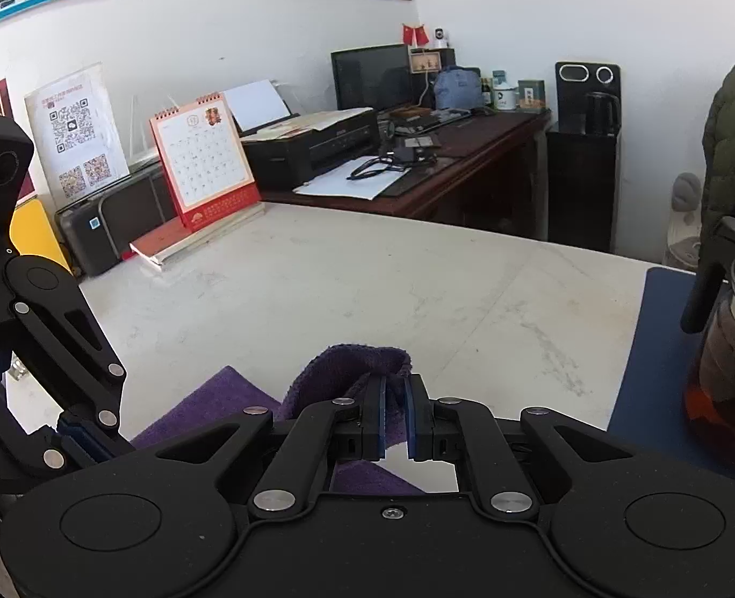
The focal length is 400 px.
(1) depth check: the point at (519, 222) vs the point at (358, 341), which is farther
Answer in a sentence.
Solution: The point at (519, 222) is further away.
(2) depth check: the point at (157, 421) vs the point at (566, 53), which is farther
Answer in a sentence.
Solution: The point at (566, 53) is further away.
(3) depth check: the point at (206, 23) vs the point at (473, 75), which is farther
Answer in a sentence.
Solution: The point at (473, 75) is further away.
